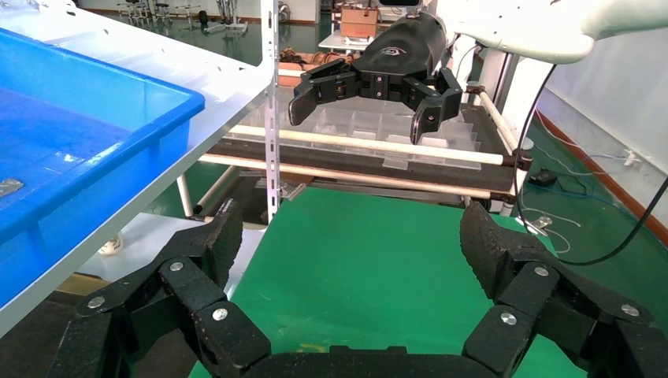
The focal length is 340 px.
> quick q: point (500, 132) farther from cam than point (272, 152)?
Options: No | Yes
Yes
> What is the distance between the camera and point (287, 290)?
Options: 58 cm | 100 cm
58 cm
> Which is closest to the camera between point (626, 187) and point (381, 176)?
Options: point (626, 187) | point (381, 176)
point (381, 176)
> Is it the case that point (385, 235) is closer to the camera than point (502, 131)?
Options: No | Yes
Yes
